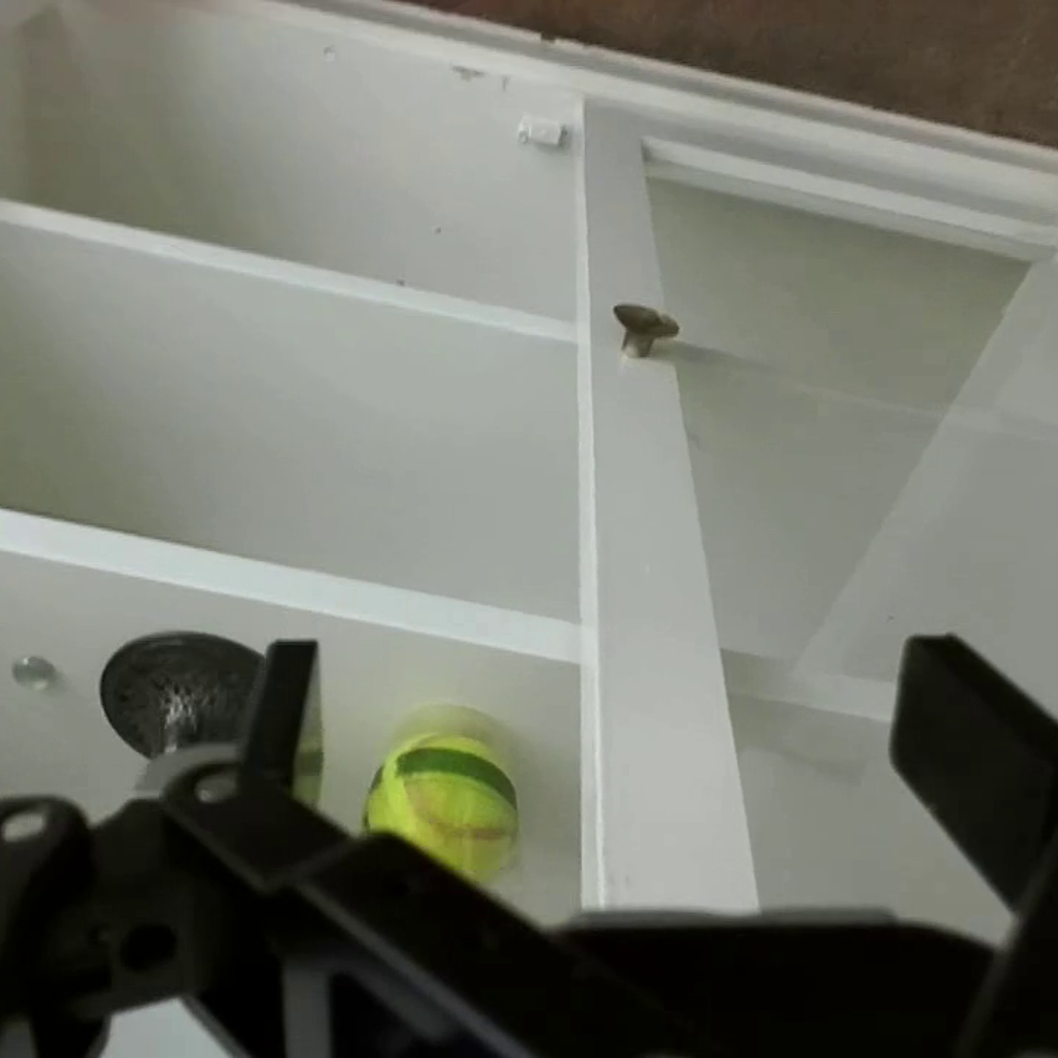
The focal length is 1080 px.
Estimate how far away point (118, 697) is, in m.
0.475
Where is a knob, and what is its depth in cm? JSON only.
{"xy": [645, 328], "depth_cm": 58.4}
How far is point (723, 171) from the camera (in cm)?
95.8
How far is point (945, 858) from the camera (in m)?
0.488
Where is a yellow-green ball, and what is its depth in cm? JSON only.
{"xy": [444, 810], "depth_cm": 41.9}
